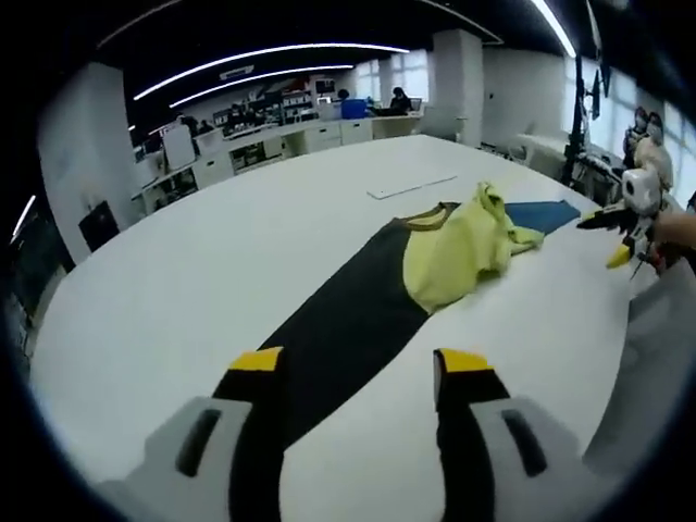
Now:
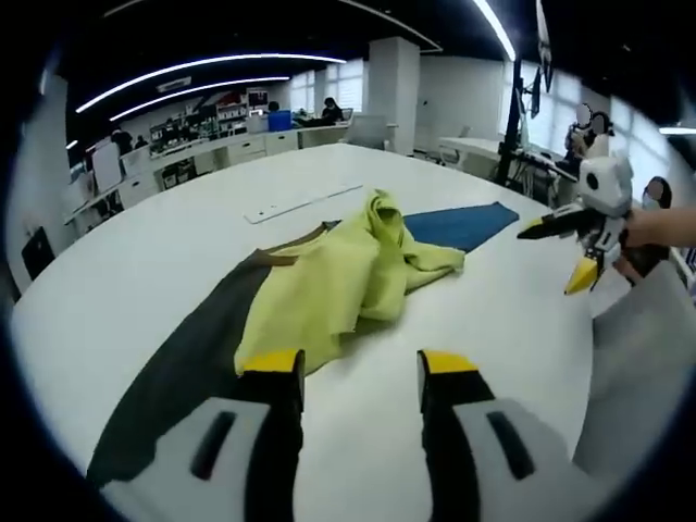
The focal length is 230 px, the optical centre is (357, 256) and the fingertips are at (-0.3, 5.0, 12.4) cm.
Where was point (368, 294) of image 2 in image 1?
[493, 251]
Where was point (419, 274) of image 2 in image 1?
[515, 245]
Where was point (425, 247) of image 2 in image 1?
[517, 228]
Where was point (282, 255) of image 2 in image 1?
[415, 223]
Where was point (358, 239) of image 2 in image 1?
[483, 214]
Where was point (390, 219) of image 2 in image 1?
[495, 204]
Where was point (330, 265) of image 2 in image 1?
[470, 230]
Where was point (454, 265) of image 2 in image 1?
[536, 242]
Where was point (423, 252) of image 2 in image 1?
[518, 230]
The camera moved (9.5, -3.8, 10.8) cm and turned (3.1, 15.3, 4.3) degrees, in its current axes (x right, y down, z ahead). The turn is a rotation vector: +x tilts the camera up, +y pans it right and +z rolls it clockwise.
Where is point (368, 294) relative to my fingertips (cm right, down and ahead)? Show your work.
Same point in image 1: (493, 251)
Lens distortion: too large to triangulate
Depth by eye ~ 22.6 cm
Right of the camera = (x - centre x) * depth / focal length = (368 - 357) * 22.6 / 230 = 1.1 cm
Down from the camera = (y - centre y) * depth / focal length = (294 - 256) * 22.6 / 230 = 3.7 cm
From the fingertips = (right, down, depth) - fingertips = (1.1, 3.7, 22.6) - (-0.3, 5.0, 12.4) = (1.4, -1.3, 10.2) cm
Between the fingers? no
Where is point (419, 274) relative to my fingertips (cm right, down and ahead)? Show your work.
Same point in image 1: (515, 245)
Lens distortion: too large to triangulate
Depth by eye ~ 27.5 cm
Right of the camera = (x - centre x) * depth / focal length = (419 - 357) * 27.5 / 230 = 7.4 cm
Down from the camera = (y - centre y) * depth / focal length = (274 - 256) * 27.5 / 230 = 2.2 cm
From the fingertips = (right, down, depth) - fingertips = (7.4, 2.2, 27.5) - (-0.3, 5.0, 12.4) = (7.7, -2.8, 15.1) cm
Between the fingers? no
